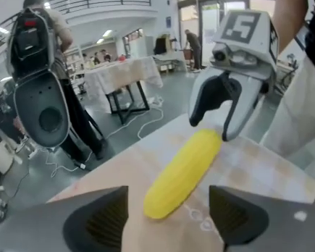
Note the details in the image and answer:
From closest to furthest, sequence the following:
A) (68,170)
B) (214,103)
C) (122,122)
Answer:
(214,103) < (68,170) < (122,122)

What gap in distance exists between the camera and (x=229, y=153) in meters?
0.175

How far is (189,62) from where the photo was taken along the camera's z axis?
137.41 inches

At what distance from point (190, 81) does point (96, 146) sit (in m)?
2.480

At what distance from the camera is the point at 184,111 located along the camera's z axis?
4.986 ft

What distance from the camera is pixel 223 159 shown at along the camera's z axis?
167 millimetres

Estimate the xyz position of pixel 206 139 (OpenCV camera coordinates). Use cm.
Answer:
(7.4, 2.0, 15.3)

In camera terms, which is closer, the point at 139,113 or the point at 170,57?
the point at 139,113

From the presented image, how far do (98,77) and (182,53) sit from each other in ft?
11.160

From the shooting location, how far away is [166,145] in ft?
0.701

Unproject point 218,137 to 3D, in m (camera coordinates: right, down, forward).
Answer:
(0.097, 0.017, 0.157)

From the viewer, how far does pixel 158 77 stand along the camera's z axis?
1.290m

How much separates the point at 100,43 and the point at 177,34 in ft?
11.905

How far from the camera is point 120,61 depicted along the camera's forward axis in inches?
46.55

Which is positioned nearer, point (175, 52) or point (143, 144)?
point (143, 144)

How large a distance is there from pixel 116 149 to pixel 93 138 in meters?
0.263

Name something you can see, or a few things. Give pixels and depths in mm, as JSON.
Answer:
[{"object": "corn cob", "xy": [184, 171], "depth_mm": 129}]

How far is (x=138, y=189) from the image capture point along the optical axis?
0.496 ft
